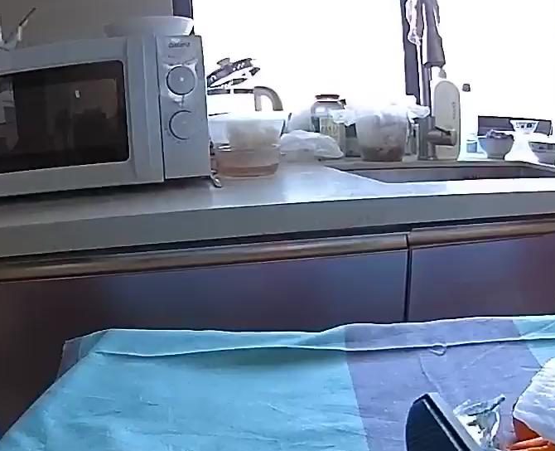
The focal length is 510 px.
measured depth of the point at x=287, y=89 = 1349 millimetres.
estimated depth of the point at x=221, y=101 = 1165 millimetres.
depth excess of the point at x=195, y=179 over the point at x=56, y=122 = 154 millimetres.
farther from lens, the point at x=432, y=54 or the point at x=387, y=257 = The point at x=432, y=54.
